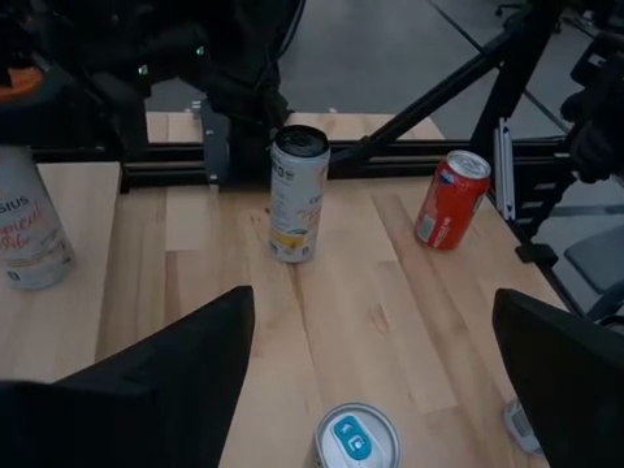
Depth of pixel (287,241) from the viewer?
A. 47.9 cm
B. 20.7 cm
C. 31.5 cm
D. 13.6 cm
A. 47.9 cm

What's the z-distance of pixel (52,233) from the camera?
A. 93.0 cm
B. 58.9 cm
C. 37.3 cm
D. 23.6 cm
C. 37.3 cm

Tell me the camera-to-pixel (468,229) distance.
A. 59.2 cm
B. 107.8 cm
A. 59.2 cm

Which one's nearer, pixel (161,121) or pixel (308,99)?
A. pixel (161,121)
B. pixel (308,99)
A. pixel (161,121)

